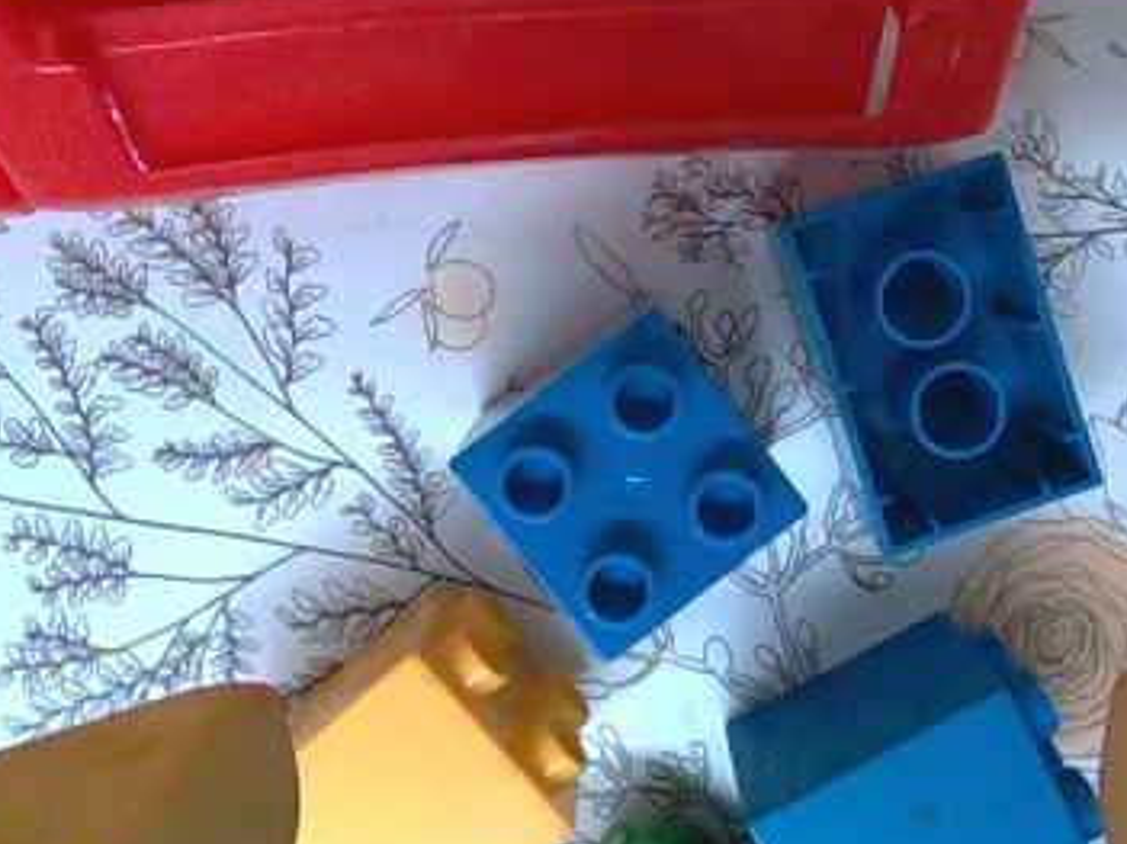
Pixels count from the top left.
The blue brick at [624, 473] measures 3 cm across.
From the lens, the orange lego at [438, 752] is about 16 cm away.
